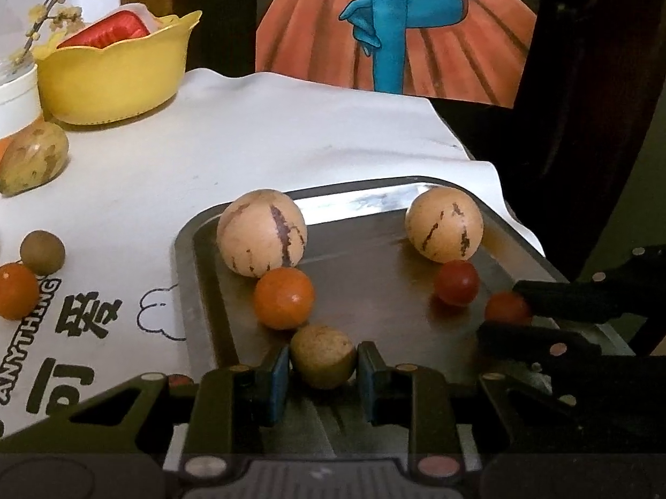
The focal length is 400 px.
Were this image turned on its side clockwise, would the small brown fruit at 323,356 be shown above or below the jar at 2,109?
below
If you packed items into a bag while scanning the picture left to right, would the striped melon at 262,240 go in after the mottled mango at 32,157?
yes
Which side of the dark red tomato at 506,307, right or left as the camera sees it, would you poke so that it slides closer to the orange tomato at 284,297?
right
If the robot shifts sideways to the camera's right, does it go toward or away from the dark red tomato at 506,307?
toward
